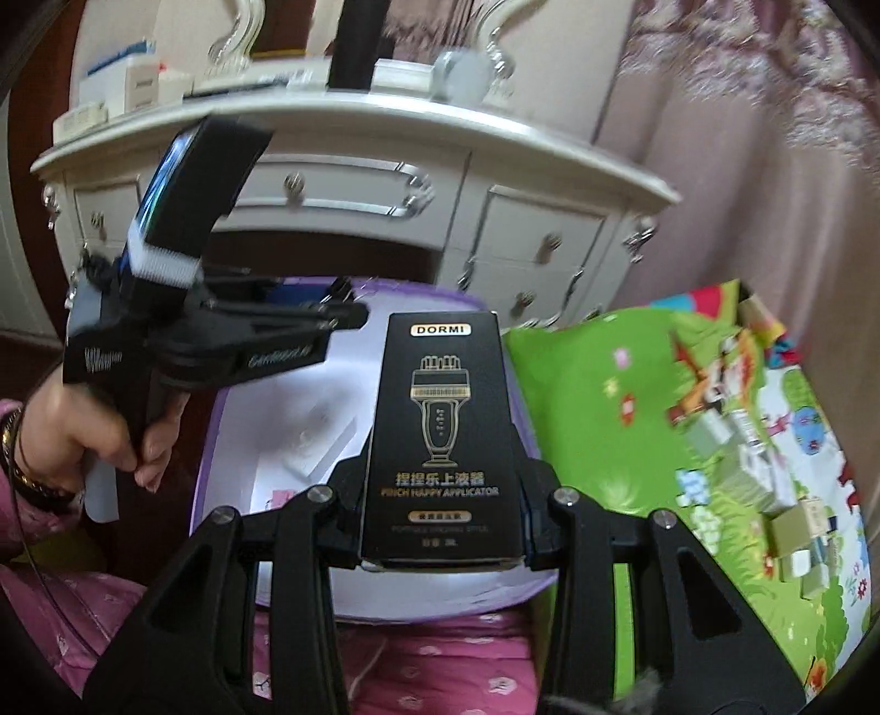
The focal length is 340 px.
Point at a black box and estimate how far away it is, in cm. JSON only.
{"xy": [441, 505], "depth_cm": 7.8}
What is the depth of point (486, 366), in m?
0.10
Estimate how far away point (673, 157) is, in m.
0.51
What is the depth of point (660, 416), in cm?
29.9
